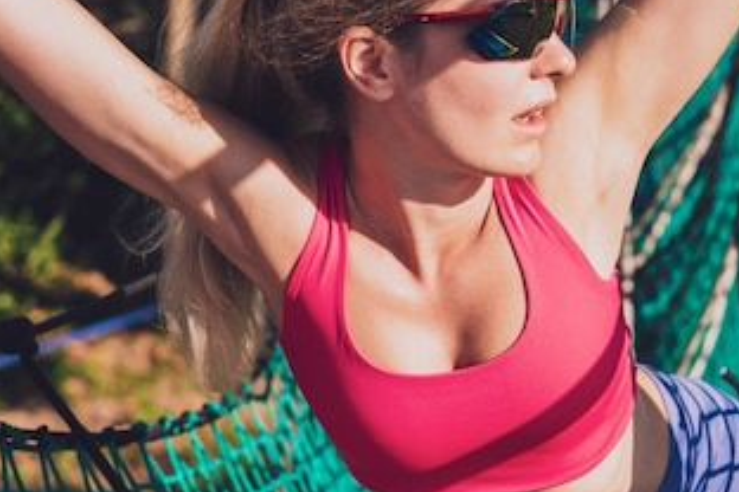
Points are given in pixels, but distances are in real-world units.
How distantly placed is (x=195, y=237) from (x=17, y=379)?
11.3 feet

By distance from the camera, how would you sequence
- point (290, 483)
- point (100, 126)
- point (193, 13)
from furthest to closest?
point (290, 483) → point (193, 13) → point (100, 126)

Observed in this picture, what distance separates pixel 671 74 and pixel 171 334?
1.76 feet

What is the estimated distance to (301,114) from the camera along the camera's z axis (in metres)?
1.51

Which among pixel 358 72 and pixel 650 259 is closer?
pixel 358 72

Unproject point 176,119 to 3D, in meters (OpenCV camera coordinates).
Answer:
(-0.15, -0.10, 1.40)

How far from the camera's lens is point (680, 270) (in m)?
2.77

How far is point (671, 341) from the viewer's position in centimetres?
266

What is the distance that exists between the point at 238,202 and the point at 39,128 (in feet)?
13.5

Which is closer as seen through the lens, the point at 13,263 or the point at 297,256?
the point at 297,256

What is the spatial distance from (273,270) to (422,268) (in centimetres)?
13

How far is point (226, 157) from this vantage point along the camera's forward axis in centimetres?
143

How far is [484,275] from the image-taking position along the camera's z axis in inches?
57.2

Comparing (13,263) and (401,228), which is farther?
(13,263)

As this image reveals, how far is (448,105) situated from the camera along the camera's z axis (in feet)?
4.54

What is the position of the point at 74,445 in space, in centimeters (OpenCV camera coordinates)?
(-30, 20, 178)

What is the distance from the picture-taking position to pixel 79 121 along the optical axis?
137cm

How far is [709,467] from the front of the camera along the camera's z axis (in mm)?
1601

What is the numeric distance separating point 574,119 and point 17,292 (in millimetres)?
4109

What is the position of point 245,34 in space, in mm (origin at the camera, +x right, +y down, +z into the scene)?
(-106, -182, 1504)

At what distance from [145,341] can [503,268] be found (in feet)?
12.8

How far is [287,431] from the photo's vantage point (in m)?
2.33

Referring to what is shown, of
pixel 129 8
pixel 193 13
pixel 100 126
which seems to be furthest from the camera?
pixel 129 8
